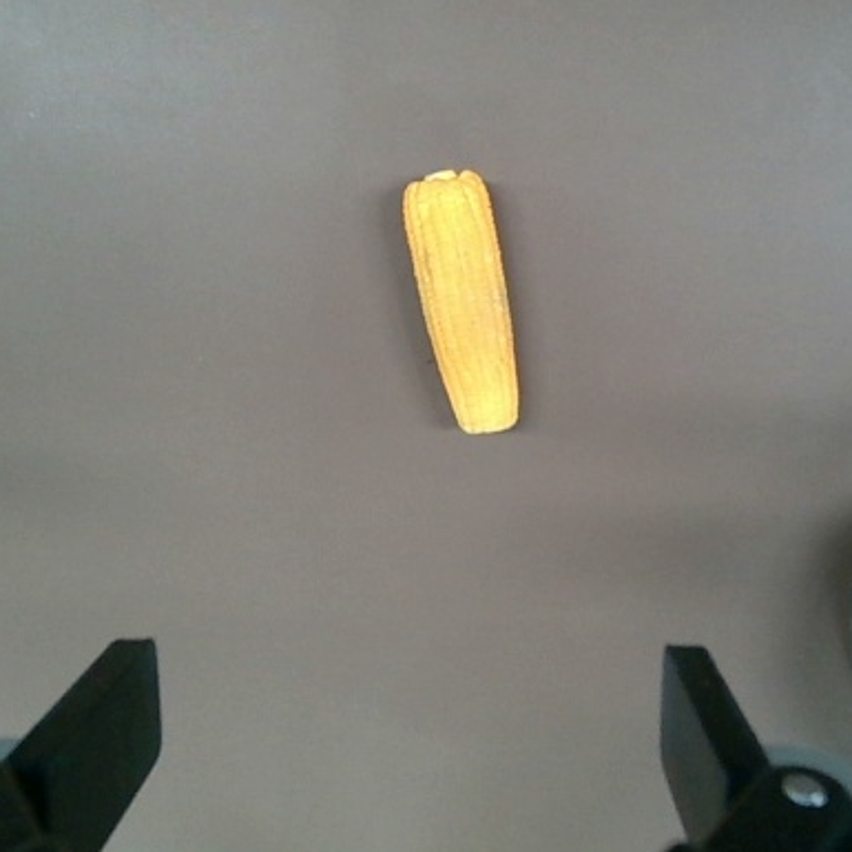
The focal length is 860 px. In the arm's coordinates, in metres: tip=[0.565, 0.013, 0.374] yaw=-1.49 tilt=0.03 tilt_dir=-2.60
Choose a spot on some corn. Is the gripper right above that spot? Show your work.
Corn: pixel (452, 233)
Going straight down, the gripper lands at: (442, 371)
Error right in the picture ≈ 0.006 m
Error up in the picture ≈ 0.080 m
Picture right, in the arm's axes = (cos(yaw), sin(yaw)) = (cos(-1.49), sin(-1.49)) = (0.081, -0.997)
Picture up, in the arm's axes = (-sin(yaw), cos(yaw)) = (0.997, 0.081)
Move = error right * picture right + error up * picture up = 0.006 * (0.081, -0.997) + 0.080 * (0.997, 0.081) = (0.080, 0.000) m
New position = tip + move = (0.565, 0.013) + (0.080, 0.000) = (0.645, 0.013) m
Distance to move = sqrt(0.080^2 + 0.000^2) = 0.080 m
Lined up (within 0.02 m)? 0.080 >= 0.02, so no
